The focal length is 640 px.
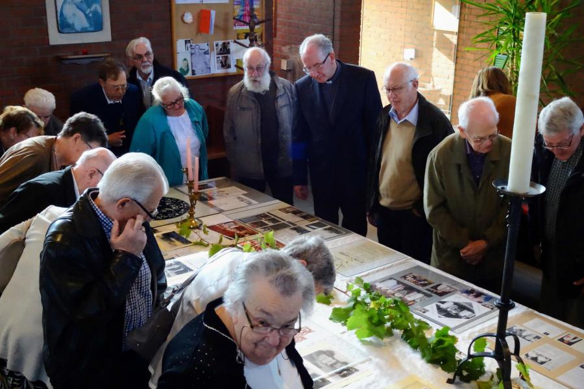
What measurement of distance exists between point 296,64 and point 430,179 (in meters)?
4.26

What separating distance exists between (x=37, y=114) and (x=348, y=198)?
7.68ft

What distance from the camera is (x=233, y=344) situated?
5.79ft

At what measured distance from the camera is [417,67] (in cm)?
814

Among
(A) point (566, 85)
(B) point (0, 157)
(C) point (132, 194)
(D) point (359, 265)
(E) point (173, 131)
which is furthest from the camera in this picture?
(A) point (566, 85)

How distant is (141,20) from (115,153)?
1552mm

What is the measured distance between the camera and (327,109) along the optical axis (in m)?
4.52

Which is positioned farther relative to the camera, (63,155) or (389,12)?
(389,12)

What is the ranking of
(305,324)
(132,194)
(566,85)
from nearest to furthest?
(132,194), (305,324), (566,85)

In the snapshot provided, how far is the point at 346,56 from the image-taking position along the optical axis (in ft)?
24.1

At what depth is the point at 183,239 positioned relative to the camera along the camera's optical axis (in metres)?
3.40

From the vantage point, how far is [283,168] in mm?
4836

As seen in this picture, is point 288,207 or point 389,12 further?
point 389,12

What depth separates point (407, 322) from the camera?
96.6 inches

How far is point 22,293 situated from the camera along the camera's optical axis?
7.51 feet

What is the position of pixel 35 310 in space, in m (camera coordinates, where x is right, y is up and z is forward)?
(-0.92, -0.41, 2.27)

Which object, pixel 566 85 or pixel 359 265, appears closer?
pixel 359 265

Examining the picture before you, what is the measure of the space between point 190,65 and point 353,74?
2536 mm

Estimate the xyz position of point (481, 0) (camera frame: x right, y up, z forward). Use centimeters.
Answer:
(192, 196, 645)

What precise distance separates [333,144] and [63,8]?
113 inches

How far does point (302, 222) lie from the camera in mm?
3662

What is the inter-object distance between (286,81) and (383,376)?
2.97 meters

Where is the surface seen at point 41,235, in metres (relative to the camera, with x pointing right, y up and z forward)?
(-0.92, -0.15, 2.35)
